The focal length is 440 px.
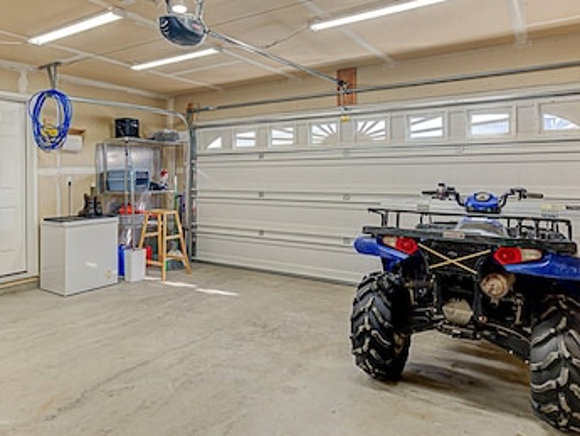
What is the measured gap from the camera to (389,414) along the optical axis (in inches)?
109

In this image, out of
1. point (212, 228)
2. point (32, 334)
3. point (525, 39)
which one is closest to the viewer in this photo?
point (32, 334)

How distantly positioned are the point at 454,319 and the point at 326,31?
8.88 feet

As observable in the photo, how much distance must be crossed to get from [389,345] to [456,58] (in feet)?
11.8

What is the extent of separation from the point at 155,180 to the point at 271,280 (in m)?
2.51

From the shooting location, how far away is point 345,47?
187 inches

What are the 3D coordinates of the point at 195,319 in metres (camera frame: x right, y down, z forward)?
(-0.94, 0.95, 4.28)

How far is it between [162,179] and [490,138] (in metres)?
4.50

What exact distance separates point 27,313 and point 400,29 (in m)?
4.54

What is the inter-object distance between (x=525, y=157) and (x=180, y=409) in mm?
4165

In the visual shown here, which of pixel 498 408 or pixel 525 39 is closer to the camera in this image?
pixel 498 408

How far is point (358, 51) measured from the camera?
16.2 ft

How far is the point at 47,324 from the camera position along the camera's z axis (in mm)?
3907

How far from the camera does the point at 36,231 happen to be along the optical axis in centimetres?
513

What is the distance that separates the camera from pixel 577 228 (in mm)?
4850

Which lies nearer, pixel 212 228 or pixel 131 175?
pixel 131 175

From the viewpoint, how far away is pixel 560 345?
8.55 ft

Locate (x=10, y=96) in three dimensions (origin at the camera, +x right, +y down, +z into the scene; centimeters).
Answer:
(-332, -143, 467)

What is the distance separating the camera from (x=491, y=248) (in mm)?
2644

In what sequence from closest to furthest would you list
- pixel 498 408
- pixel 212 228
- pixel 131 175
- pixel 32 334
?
pixel 498 408, pixel 32 334, pixel 131 175, pixel 212 228

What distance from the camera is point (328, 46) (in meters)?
4.65

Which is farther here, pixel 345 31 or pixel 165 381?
pixel 345 31

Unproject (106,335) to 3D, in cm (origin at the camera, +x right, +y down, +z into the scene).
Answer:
(-158, 99, 369)
